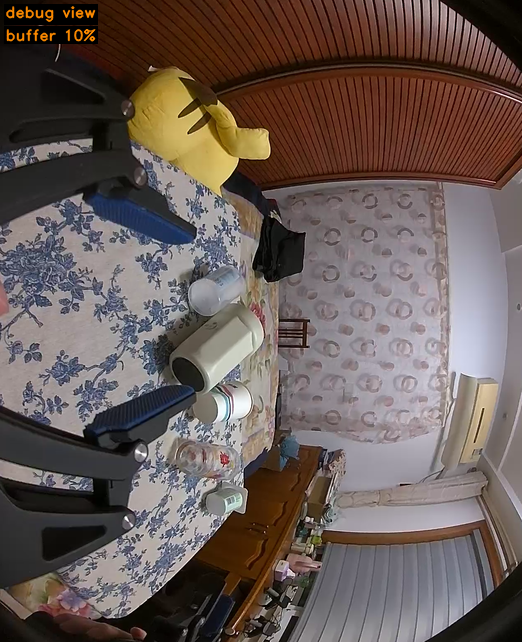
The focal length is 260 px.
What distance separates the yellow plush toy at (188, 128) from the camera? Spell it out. forty-six centimetres
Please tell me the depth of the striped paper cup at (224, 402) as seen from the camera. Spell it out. thirty-six centimetres
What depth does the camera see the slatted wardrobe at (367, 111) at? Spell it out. fifty-eight centimetres
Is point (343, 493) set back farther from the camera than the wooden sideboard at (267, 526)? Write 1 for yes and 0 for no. 1
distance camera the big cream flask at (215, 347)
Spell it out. thirty-one centimetres
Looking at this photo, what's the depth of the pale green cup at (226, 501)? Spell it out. thirty-seven centimetres
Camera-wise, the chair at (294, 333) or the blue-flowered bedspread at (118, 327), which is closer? the blue-flowered bedspread
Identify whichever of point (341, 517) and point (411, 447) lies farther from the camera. point (411, 447)
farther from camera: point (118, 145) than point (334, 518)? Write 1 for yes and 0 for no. 0
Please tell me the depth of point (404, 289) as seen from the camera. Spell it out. one hundred eighty-five centimetres
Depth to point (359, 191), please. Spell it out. one hundred ninety-one centimetres
